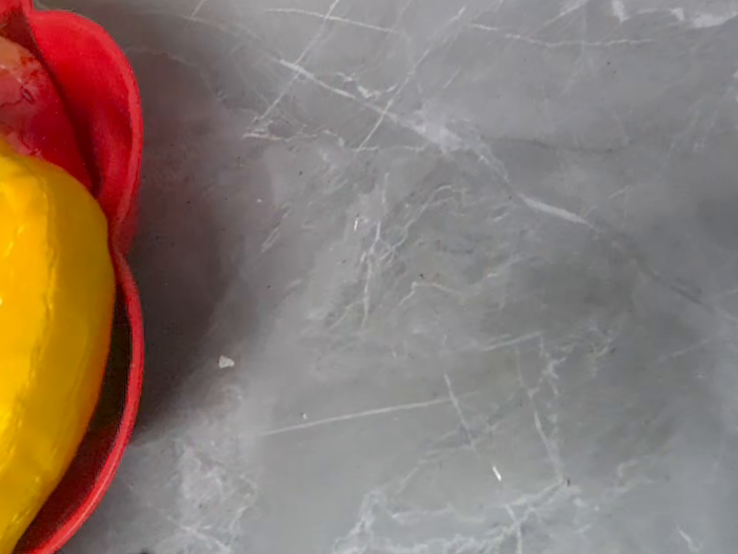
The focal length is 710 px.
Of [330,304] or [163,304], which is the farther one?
[163,304]

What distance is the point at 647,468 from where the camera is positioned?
19.6 cm

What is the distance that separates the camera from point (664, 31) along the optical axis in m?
0.205

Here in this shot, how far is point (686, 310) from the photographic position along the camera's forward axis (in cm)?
19.5

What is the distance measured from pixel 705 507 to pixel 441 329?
3.44 inches

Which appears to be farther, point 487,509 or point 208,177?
point 208,177

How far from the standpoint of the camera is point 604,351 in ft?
0.667

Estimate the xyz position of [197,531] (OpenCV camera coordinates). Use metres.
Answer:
(-0.053, 0.076, 0.249)

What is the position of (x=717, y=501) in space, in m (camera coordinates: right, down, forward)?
(0.095, 0.056, 0.188)

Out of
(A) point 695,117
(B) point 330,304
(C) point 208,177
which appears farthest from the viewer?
(C) point 208,177

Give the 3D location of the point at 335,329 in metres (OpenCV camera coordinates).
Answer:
(-0.009, 0.015, 0.238)

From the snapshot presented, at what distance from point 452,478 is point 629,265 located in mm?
79

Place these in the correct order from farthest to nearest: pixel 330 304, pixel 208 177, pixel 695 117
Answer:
pixel 208 177 → pixel 330 304 → pixel 695 117

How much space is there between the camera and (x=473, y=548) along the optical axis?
213mm

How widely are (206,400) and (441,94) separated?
0.125 metres

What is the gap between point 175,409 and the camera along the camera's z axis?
25.8 centimetres

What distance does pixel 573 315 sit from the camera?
20.8cm

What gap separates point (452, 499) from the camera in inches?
8.54

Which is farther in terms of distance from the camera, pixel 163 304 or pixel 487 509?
pixel 163 304

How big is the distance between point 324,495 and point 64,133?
0.460 ft

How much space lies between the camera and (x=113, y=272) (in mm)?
206

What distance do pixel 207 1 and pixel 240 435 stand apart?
15.3 centimetres

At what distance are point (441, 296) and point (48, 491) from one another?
116mm
